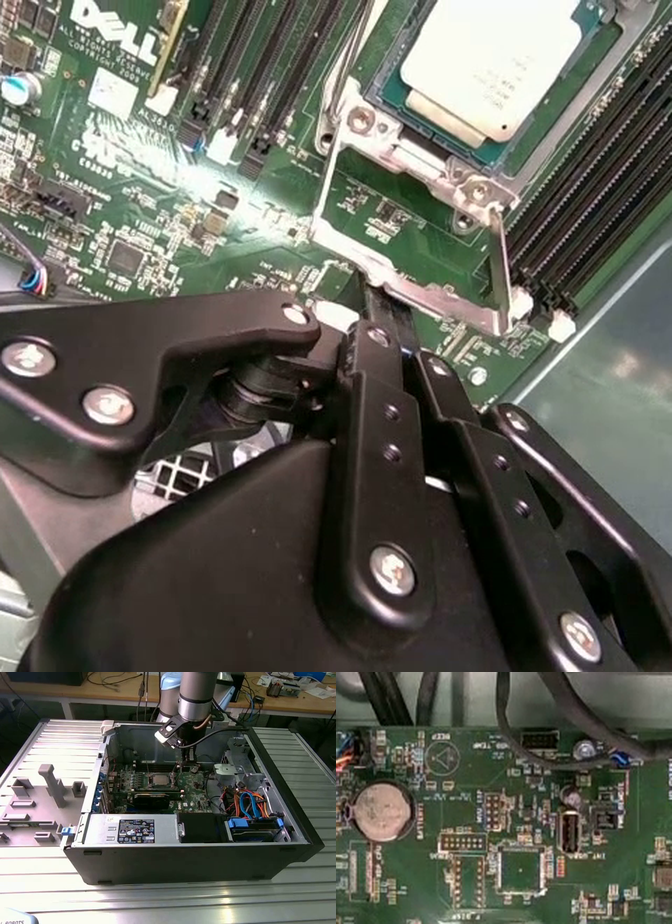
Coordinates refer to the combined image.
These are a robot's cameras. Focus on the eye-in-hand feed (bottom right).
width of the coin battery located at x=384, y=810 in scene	0.9 inches
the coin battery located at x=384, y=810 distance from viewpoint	8.1 inches
